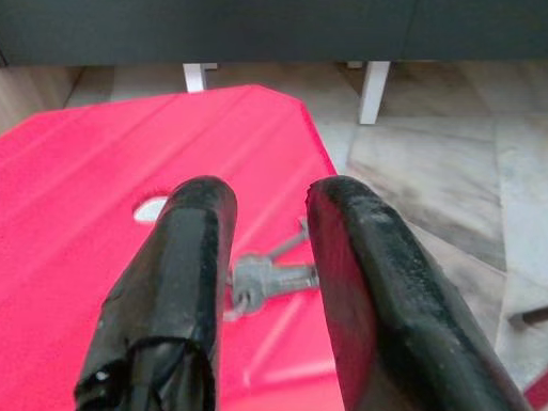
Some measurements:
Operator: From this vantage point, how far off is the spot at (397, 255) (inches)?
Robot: ~2.5 in
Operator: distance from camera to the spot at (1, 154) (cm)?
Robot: ~34.3 cm
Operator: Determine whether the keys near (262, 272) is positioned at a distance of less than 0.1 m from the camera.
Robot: No
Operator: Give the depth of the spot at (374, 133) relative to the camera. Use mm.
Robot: ~1034 mm
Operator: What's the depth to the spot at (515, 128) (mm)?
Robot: ~1047 mm
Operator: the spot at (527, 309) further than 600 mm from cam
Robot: Yes
